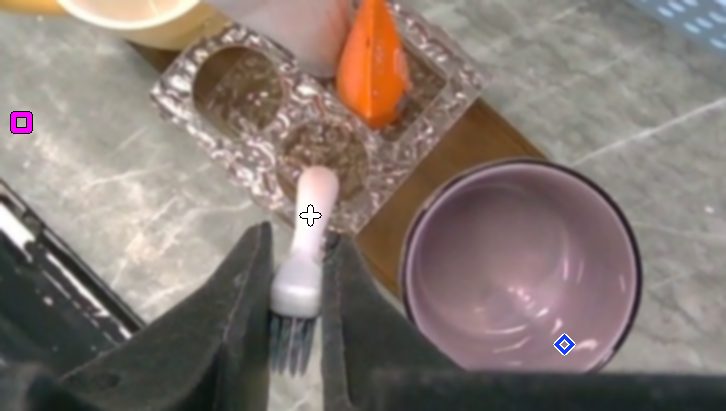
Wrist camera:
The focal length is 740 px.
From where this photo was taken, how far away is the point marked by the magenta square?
Approx. 400 mm.
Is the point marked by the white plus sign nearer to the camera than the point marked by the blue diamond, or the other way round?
The point marked by the white plus sign.
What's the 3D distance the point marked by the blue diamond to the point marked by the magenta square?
Approx. 306 mm.
